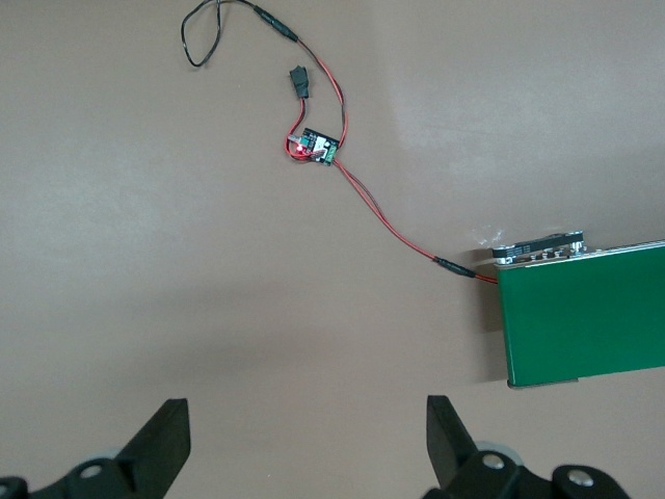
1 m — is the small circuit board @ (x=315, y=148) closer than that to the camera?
yep
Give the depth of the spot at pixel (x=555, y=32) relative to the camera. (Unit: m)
0.511 m
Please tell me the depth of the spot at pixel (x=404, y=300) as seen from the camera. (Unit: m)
0.557 m
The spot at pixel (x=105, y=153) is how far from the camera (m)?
0.544 m
